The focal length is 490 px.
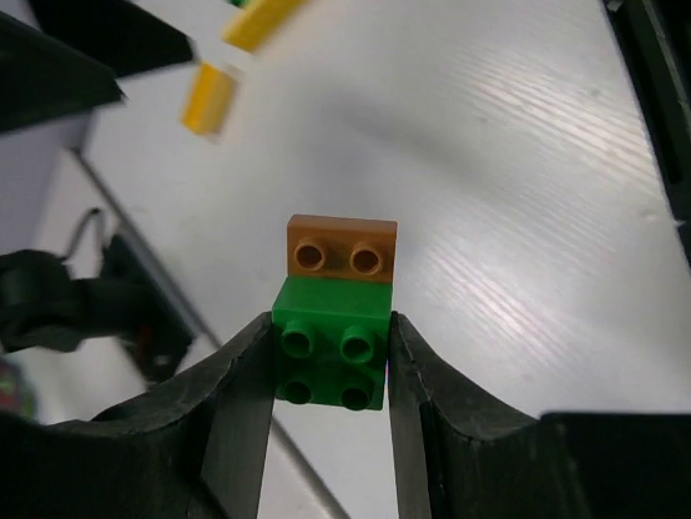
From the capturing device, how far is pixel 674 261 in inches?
9.15

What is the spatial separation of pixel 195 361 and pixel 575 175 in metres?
0.371

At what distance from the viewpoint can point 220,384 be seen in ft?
0.288

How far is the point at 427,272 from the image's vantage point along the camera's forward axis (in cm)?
32.0

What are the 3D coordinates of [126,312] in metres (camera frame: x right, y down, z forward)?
(-0.222, 0.054, 0.498)

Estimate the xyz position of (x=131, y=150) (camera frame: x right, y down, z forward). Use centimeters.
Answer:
(-25.4, -12.9, 58.1)

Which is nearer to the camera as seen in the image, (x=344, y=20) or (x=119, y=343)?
(x=344, y=20)

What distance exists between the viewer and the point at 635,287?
0.243m

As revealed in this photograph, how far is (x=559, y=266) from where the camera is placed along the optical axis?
0.267 metres

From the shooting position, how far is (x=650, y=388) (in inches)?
9.33

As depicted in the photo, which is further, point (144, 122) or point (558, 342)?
point (144, 122)

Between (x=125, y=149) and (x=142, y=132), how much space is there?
0.143ft

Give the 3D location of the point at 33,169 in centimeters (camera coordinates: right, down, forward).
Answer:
(-43.2, -12.5, 67.6)

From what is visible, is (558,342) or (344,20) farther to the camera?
(344,20)

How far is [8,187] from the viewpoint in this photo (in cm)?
66.9

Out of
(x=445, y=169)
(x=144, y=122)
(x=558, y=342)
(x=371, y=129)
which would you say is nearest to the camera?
(x=558, y=342)

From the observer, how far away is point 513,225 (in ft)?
0.931

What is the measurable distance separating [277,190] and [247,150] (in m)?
0.057

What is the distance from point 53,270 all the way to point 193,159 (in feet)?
0.547

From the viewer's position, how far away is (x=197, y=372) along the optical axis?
0.312 ft

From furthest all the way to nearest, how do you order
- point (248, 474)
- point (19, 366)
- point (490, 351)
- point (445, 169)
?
point (19, 366), point (445, 169), point (490, 351), point (248, 474)

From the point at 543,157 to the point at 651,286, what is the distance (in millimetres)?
88

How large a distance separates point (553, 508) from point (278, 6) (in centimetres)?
43.4
